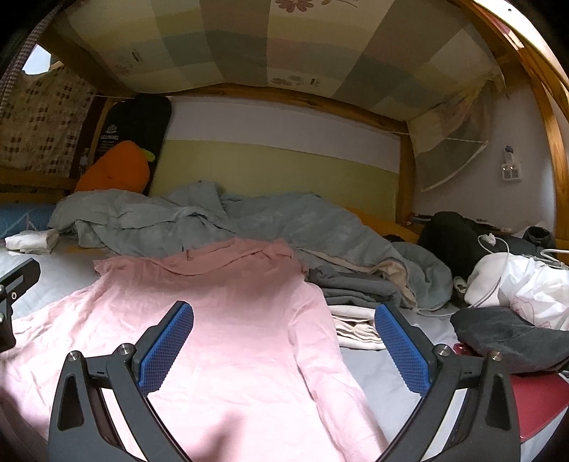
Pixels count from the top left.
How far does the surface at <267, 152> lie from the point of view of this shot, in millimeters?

1108

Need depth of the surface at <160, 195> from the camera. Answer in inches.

41.4

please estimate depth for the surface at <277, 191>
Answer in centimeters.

112.6

